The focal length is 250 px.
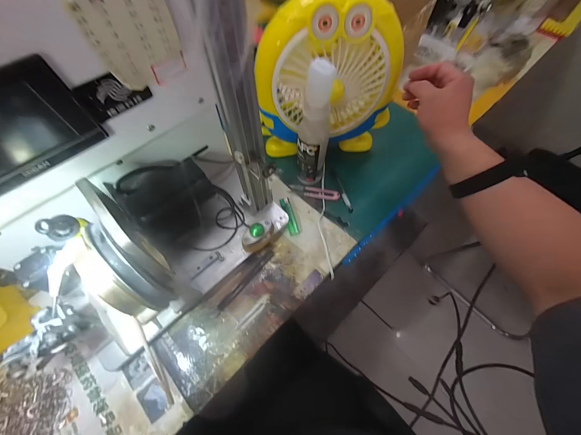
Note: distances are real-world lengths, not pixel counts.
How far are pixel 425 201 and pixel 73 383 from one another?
4.130 feet

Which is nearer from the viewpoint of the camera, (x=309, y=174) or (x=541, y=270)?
(x=541, y=270)

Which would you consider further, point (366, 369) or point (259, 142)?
point (366, 369)

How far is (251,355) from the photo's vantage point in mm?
366

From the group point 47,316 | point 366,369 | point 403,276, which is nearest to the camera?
point 47,316

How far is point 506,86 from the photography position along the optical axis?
2.199ft

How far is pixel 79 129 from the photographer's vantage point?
238 millimetres

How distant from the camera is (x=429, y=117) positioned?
0.355 meters

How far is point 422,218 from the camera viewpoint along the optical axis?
116.1 cm

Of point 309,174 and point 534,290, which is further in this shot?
point 309,174

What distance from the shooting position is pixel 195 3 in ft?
0.552

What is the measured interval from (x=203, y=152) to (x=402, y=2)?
0.582 metres

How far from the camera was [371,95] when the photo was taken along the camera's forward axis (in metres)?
0.464

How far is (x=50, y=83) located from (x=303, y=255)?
0.360 m

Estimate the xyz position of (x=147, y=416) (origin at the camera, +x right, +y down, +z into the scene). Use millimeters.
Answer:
(-192, 267, 331)

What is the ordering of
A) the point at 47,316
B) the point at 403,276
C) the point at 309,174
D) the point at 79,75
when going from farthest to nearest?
1. the point at 403,276
2. the point at 309,174
3. the point at 47,316
4. the point at 79,75

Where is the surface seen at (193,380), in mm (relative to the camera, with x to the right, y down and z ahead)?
(-137, 230, 349)

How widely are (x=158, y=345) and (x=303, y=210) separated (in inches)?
12.60

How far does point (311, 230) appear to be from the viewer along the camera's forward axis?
17.65 inches

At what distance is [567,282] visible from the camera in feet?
0.892

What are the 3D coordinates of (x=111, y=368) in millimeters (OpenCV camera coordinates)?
(-245, 207, 337)

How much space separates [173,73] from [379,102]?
0.338 meters

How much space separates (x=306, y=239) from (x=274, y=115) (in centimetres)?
22.9
